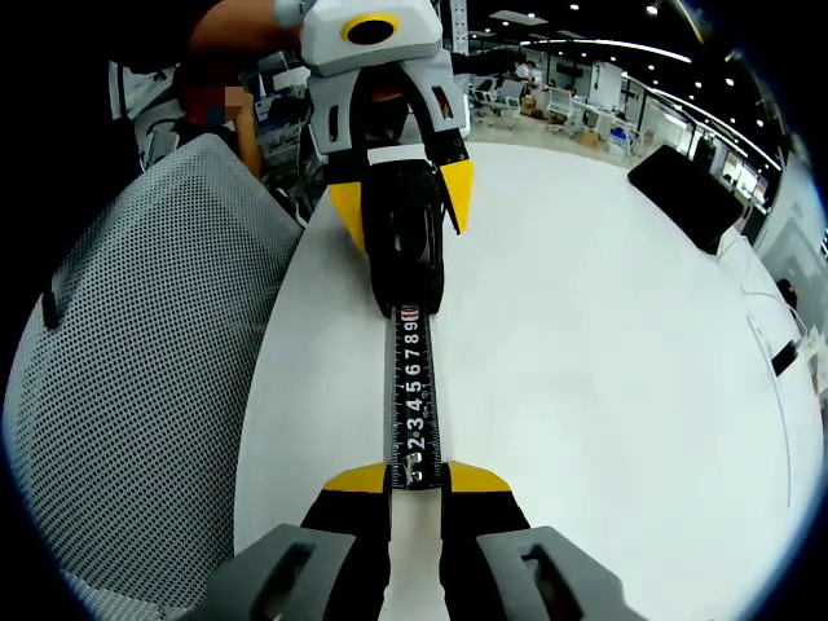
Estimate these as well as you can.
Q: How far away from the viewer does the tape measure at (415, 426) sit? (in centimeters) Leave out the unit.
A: 12.3
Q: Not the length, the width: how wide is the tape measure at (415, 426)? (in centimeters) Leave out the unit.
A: 2.2
